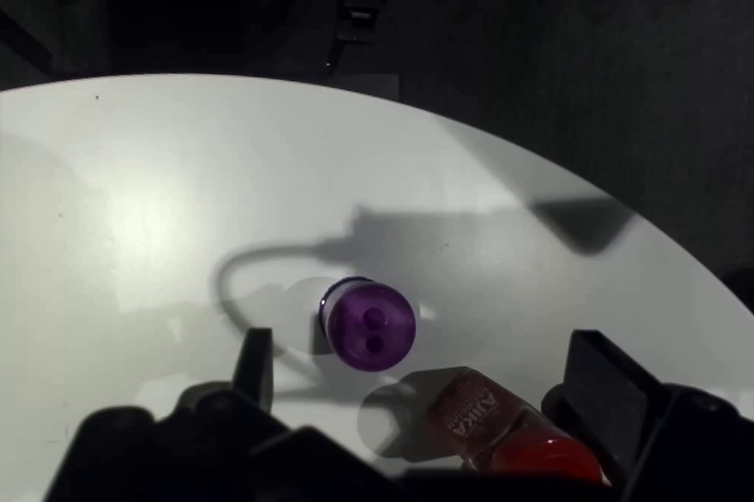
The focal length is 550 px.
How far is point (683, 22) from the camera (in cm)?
116.0
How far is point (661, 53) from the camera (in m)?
1.160
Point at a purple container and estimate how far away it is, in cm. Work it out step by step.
Pixel: (366, 317)
Endpoints: (350, 365), (380, 284)
Size in the image = sqrt((380 - 350)**2 + (365 - 284)**2) = 86 px
Physical size ~ 4.4 cm
Distance = focal length * physical size / size in the image = 550 * 4.4 / 86 = 28.1 cm
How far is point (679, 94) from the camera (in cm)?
117.1
